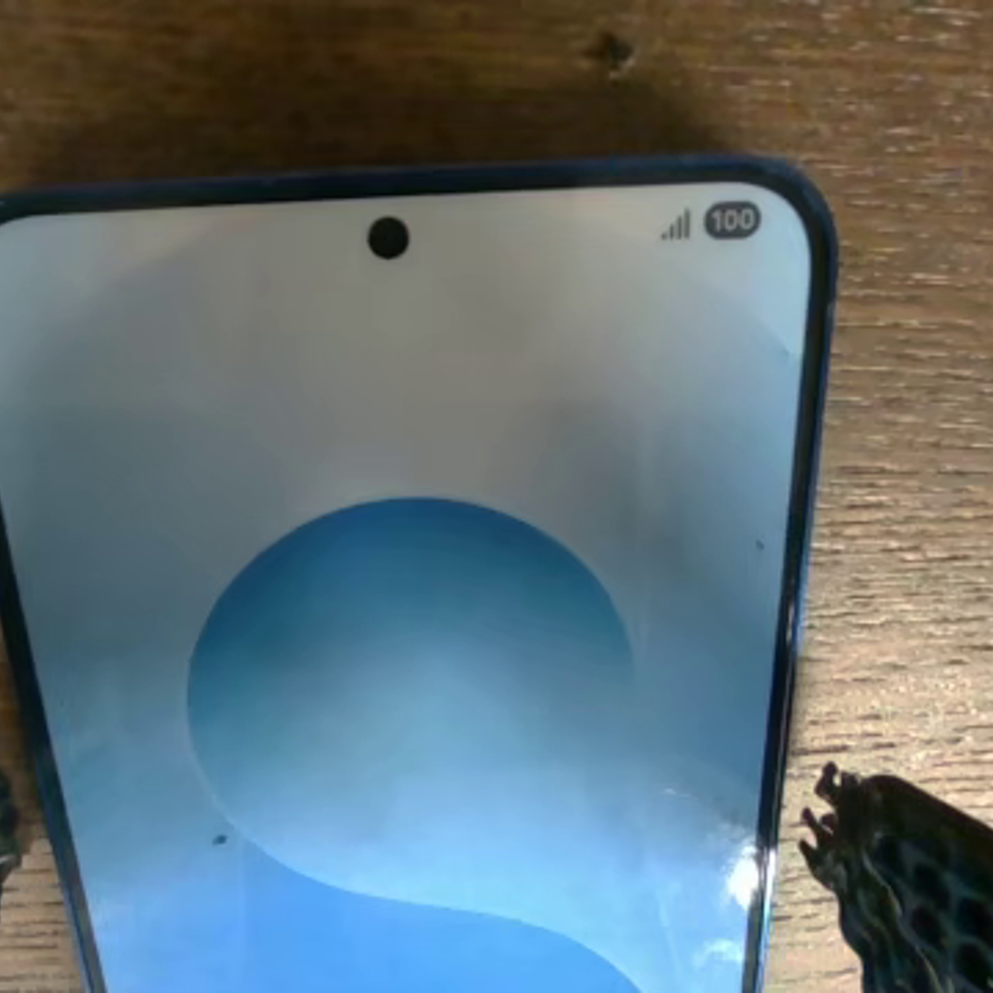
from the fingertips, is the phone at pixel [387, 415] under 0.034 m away No.
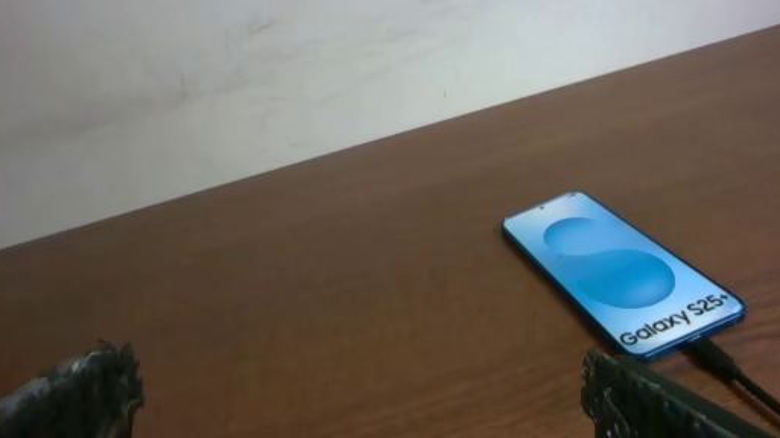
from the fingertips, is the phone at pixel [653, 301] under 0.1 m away No.
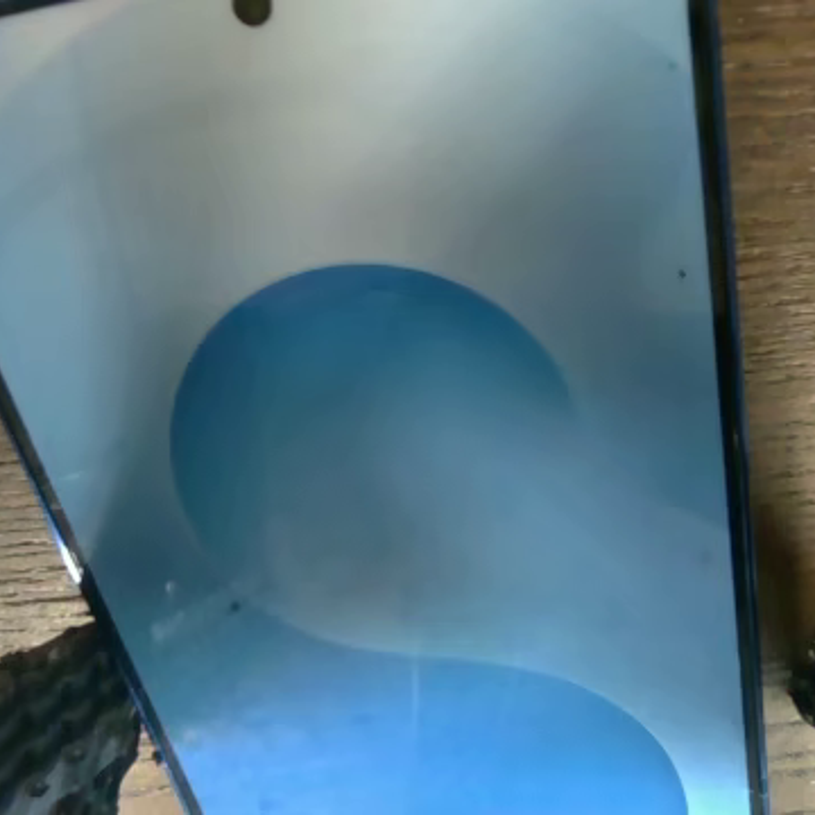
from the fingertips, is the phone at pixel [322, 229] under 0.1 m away Yes.
